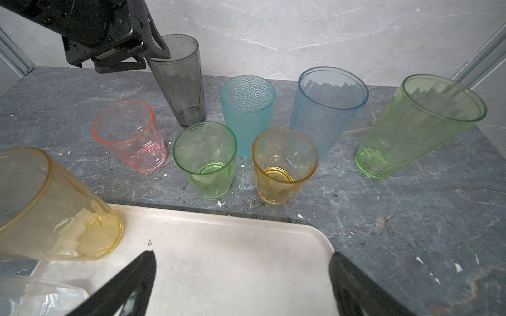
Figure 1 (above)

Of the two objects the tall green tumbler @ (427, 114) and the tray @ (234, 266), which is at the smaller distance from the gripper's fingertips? the tray
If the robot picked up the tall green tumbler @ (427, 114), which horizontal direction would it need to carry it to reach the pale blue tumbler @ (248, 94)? left
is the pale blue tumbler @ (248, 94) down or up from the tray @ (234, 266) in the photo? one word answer up
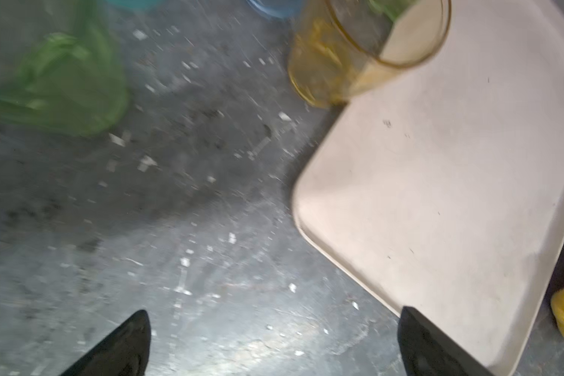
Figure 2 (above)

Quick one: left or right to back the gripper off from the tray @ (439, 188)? left
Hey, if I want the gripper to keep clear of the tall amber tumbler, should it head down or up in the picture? down
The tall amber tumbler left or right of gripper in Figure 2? right
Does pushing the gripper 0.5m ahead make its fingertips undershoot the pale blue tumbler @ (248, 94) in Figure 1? no
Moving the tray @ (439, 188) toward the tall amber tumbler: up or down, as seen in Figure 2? up
